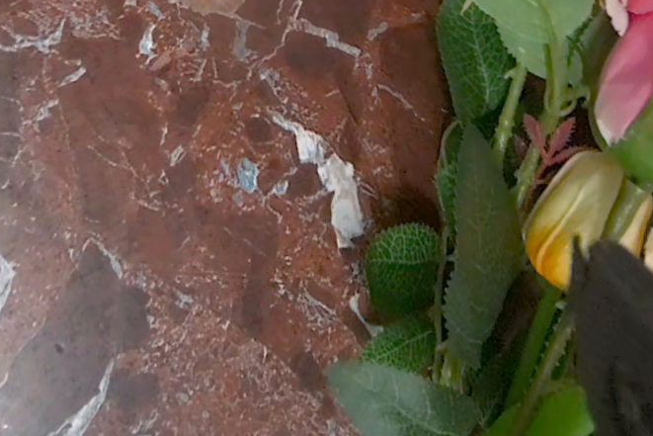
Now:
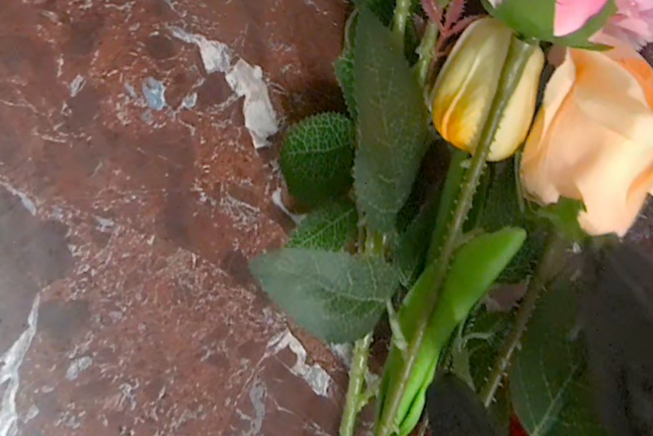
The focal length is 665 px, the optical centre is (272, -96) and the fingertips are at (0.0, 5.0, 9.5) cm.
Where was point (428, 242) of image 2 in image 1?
[510, 382]
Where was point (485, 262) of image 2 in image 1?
[574, 419]
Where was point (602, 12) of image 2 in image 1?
out of view
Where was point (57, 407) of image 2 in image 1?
out of view
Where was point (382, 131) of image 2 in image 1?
[477, 254]
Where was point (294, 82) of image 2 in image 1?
[385, 186]
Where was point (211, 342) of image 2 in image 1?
out of view
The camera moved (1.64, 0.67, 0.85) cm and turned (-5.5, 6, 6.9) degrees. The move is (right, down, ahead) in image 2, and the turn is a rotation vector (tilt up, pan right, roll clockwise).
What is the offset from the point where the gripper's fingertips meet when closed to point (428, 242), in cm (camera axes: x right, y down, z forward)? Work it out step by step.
In image 1: (510, 382)
Lens distortion: small
With the camera's turn undone = (510, 382) rotated by (5.5, -6, -6.9) degrees = (469, 253)
Shift in x = 469 - 428 = 41 px
Pixels from centre = 469 - 272 = 197 px
Depth = (focal length × move right - pixels from centre × move ahead) / shift = (665 × 1.64 - 197 × 0.85) / 41 = (1090.6 - 167.45) / 41 = 923.15 / 41 = 22.5 cm
Right of the camera ≈ 5.3 cm
Down from the camera ≈ 10.7 cm
From the fingertips = (right, down, depth) - fingertips = (5.3, 10.7, 22.5) - (0.0, 5.0, 9.5) = (5.3, 5.7, 13.0) cm
Between the fingers? no
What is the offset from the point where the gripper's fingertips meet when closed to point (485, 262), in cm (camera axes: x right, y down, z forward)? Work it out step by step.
In image 1: (574, 419)
Lens distortion: small
With the camera's turn undone = (574, 419) rotated by (5.5, -6, -6.9) degrees = (527, 274)
Shift in x = 527 - 485 = 42 px
Pixels from centre = 527 - 272 = 255 px
Depth = (focal length × move right - pixels from centre × move ahead) / shift = (665 × 1.64 - 255 × 0.85) / 42 = (1090.6 - 216.75) / 42 = 873.85 / 42 = 20.8 cm
Right of the camera ≈ 6.7 cm
Down from the camera ≈ 10.5 cm
From the fingertips = (right, down, depth) - fingertips = (6.7, 10.5, 20.8) - (0.0, 5.0, 9.5) = (6.7, 5.5, 11.3) cm
Between the fingers? no
